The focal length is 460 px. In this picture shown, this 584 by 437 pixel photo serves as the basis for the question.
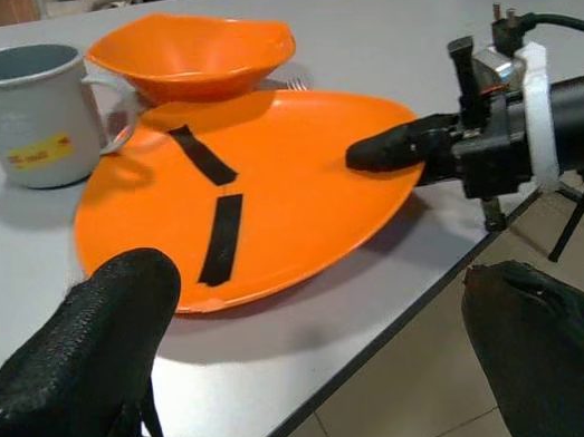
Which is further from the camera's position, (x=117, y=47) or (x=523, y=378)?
(x=117, y=47)

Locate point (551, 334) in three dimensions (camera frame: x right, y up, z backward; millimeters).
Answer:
(40, -18, -71)

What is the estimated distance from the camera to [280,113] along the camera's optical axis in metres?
0.382

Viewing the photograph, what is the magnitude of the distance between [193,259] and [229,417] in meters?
0.095

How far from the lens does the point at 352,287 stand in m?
0.261

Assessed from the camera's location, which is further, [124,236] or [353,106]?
[353,106]

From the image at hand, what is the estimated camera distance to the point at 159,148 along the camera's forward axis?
0.351 metres

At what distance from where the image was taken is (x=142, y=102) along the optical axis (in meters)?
0.428

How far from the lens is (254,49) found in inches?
18.48

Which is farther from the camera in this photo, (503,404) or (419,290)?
(419,290)

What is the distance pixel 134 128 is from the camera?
1.153ft

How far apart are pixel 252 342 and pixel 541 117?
0.179 meters

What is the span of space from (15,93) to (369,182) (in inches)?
8.93

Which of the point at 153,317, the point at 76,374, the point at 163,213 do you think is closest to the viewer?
the point at 76,374

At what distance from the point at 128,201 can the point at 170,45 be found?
23.5 cm

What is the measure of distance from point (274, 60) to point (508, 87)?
0.691 feet

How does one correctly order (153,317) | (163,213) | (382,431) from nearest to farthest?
(153,317), (163,213), (382,431)

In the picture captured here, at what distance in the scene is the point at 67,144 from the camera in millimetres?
312

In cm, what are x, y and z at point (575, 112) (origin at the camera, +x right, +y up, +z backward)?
(13.6, 5.1, -22.3)

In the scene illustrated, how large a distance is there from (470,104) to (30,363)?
24.7 centimetres

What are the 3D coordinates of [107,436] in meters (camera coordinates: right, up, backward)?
(-0.027, -0.032, -0.064)

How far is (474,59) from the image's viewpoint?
277 millimetres

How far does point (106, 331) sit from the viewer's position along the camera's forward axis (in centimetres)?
6.6
